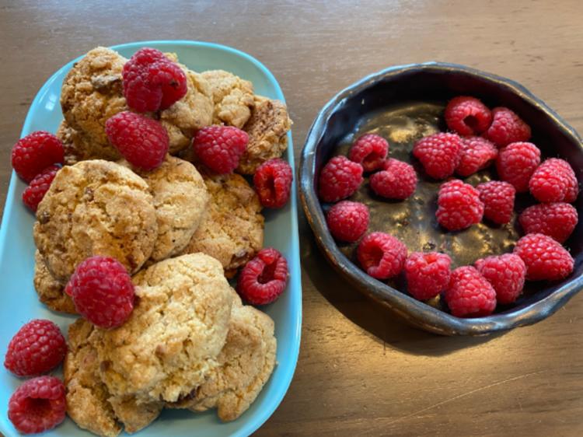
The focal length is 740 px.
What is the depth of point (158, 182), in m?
0.29
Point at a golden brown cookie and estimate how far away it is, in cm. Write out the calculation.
Position in the image: (168, 331)
Edges: (123, 395), (216, 261)
Size in pixels = sqrt((216 - 123)**2 + (395 - 261)**2) = 163 px
Real size ~ 5.6 cm
Distance from the camera = focal length * real size / size in pixels = 740 * 5.6 / 163 = 25.4 cm
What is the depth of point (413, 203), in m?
0.34
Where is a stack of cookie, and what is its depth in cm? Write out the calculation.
Position in the image: (158, 253)
Edges: (158, 414), (167, 54)
Size in pixels = sqrt((167 - 158)**2 + (414 - 54)**2) = 360 px
Real size ~ 13.3 cm
Distance from the camera = focal length * real size / size in pixels = 740 * 13.3 / 360 = 27.3 cm
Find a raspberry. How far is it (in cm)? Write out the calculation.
Position in the image: (102, 291)
Edges: (85, 260), (120, 325)
Size in pixels = sqrt((120 - 85)**2 + (325 - 260)**2) = 74 px
Real size ~ 2.5 cm
Distance from the camera = focal length * real size / size in pixels = 740 * 2.5 / 74 = 25.0 cm
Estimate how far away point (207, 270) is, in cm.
26.7
